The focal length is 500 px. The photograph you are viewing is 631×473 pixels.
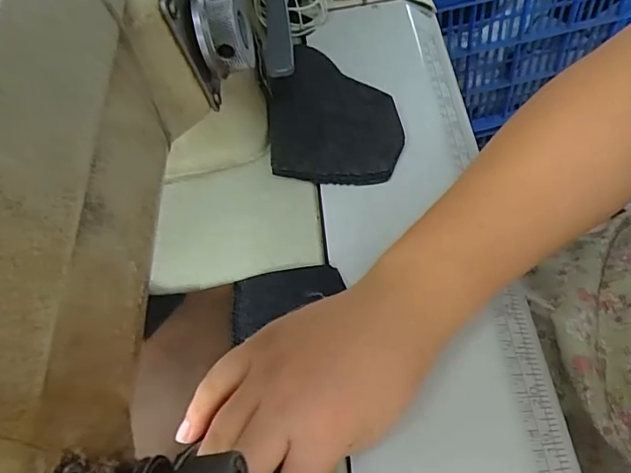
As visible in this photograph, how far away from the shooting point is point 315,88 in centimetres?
38.0

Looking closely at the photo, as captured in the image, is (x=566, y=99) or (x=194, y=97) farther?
(x=566, y=99)

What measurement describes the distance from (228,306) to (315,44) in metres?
0.235

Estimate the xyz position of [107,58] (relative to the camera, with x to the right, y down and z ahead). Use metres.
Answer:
(-0.067, -0.059, 0.176)

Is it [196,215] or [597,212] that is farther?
[196,215]

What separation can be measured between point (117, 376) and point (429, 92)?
30.6cm

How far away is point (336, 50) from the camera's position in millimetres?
403

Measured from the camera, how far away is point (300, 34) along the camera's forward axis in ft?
1.431

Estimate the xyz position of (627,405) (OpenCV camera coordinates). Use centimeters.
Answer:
(24.6, 13.3, 36.8)

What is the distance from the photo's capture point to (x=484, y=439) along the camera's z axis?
26.1 cm

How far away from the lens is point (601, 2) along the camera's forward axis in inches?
26.80

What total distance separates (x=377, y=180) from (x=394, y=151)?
0.025 m

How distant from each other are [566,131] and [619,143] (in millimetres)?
30

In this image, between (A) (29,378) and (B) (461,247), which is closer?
(A) (29,378)

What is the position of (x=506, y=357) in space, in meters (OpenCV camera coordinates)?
(0.111, 0.070, 0.282)

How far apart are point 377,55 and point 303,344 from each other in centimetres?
25.7

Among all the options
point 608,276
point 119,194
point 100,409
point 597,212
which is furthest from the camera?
point 608,276

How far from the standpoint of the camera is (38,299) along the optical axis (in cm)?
12.7

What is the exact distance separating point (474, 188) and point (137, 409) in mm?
215

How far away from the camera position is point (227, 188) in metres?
0.372

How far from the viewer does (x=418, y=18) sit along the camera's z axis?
1.424 feet

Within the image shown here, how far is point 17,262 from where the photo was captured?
122 mm

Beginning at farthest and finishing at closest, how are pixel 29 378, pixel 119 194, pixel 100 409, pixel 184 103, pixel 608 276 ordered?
pixel 608 276
pixel 184 103
pixel 119 194
pixel 100 409
pixel 29 378
